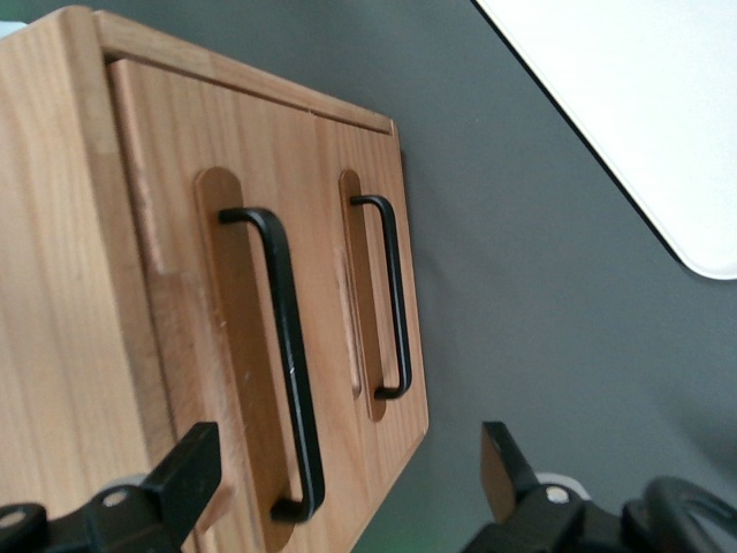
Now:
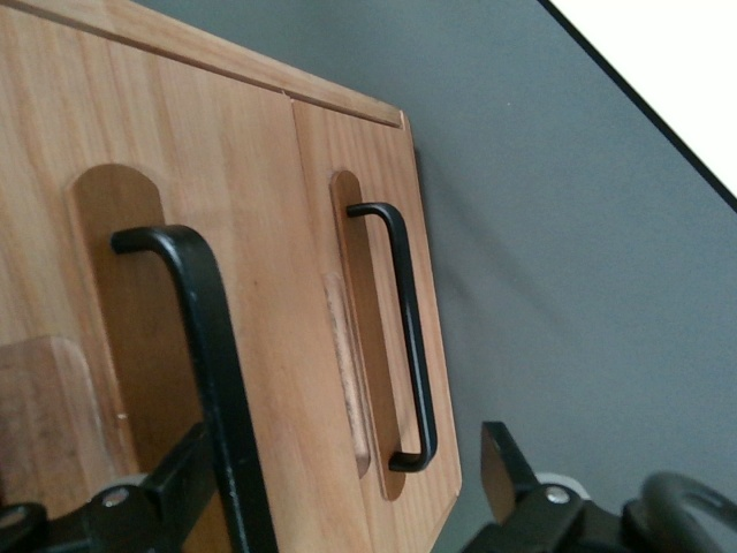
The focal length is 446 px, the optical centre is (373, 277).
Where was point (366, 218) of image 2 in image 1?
[364, 206]
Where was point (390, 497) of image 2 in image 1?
[375, 419]
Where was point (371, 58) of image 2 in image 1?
[368, 74]
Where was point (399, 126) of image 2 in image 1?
[389, 133]
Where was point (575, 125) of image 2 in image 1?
[527, 141]
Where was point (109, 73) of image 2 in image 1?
[214, 106]
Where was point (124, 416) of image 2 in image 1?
[224, 324]
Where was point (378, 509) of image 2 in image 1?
[365, 426]
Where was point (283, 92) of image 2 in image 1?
[309, 111]
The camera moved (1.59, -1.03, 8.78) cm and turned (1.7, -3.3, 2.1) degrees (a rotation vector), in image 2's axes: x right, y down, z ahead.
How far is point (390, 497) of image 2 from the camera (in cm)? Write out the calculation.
In image 1: (375, 419)
Lens distortion: small
Corrected for the turn = (375, 419) rotated by (-1.7, 3.3, -2.1) degrees = (406, 433)
Disparity in y = 433 - 497 = -64 px
Pixels from centre = 433 - 277 = 156 px
Depth = (focal length * move down - pixels from centre * move ahead) / disparity = (446 * (-1.03) - 156 * 8.78) / (-64) = (-459.38 - 1369.68) / (-64) = -1829.06 / (-64) = 28.6 cm
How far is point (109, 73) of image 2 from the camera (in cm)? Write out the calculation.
In image 1: (214, 106)
Lens distortion: small
Corrected for the turn = (214, 106) rotated by (-1.7, 3.3, -2.1) degrees = (238, 129)
Disparity in x = 238 - 109 = 129 px
Pixels from centre = 238 - 373 = -135 px
Depth = (focal length * move right - pixels from centre * move ahead) / disparity = (446 * 1.59 - (-135) * 8.78) / 129 = (709.14 - (-1185.3)) / 129 = 1894.44 / 129 = 14.7 cm
